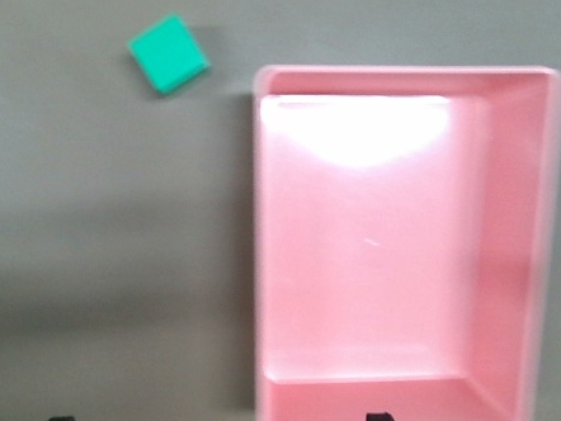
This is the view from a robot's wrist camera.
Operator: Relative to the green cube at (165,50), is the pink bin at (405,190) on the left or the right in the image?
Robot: right
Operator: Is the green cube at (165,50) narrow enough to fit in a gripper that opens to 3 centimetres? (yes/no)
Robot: no
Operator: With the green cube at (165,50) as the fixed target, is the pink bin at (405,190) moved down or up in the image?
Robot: up
